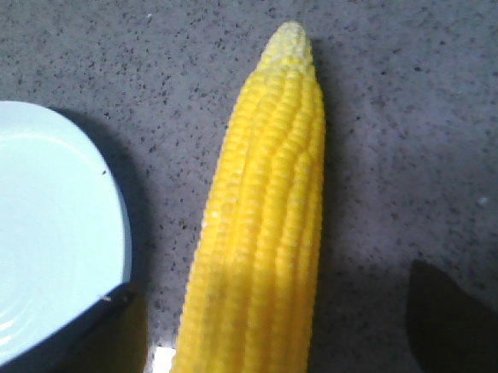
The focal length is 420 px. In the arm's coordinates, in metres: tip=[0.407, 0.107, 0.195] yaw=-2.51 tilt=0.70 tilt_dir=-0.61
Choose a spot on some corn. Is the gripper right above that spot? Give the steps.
Corn: at (245, 332)
Spot straight below the gripper: (313, 313)
Gap right in the image ~ -0.021 m
Gap up in the image ~ -0.006 m
Image right, in the arm's axes = (cos(yaw), sin(yaw)) = (cos(-2.51), sin(-2.51)) = (-0.807, -0.590)
Image up, in the arm's axes = (-sin(yaw), cos(yaw)) = (0.590, -0.807)
Move = gap right * image right + gap up * image up = -0.021 * (-0.807, -0.590) + (-0.006) * (0.590, -0.807) = (0.013, 0.017) m
New position = tip + move = (0.407, 0.107) + (0.013, 0.017) = (0.420, 0.124) m
Distance to move = sqrt(0.013**2 + 0.017**2) = 0.021 m
Lined up (within 0.02 m)? 0.021 >= 0.02, so no
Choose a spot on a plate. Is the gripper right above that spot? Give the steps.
Plate: at (65, 238)
Spot straight below the gripper: (313, 313)
Gap right in the image ~ -0.135 m
Gap up in the image ~ 0.041 m
Image right, in the arm's axes = (cos(yaw), sin(yaw)) = (cos(-2.51), sin(-2.51)) = (-0.807, -0.590)
Image up, in the arm's axes = (-sin(yaw), cos(yaw)) = (0.590, -0.807)
Move = gap right * image right + gap up * image up = -0.135 * (-0.807, -0.590) + 0.041 * (0.590, -0.807) = (0.133, 0.047) m
New position = tip + move = (0.407, 0.107) + (0.133, 0.047) = (0.540, 0.154) m
Distance to move = sqrt(0.133**2 + 0.047**2) = 0.141 m
Lined up (within 0.02 m)? 0.141 >= 0.02, so no
